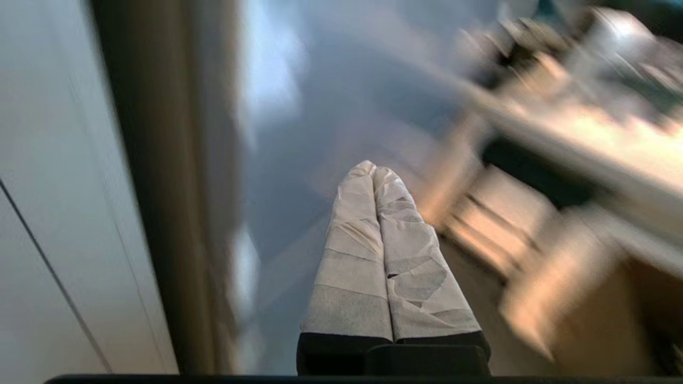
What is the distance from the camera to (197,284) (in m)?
0.369

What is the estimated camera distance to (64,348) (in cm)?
30.6

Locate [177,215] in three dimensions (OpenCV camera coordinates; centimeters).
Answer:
(-14.3, 1.5, 31.0)

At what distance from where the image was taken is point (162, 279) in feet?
1.236

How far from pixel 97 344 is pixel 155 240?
0.115 meters

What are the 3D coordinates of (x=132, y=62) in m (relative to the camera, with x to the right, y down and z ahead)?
(-0.135, -0.088, 0.227)

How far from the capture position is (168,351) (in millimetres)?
447

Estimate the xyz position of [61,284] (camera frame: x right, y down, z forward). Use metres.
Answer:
(-0.223, 0.069, 0.281)

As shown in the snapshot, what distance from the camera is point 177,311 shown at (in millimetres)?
408

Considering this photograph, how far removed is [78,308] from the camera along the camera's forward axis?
0.993ft

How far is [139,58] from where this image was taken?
0.735 ft

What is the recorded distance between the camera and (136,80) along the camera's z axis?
9.22 inches

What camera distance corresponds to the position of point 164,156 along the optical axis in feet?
0.893
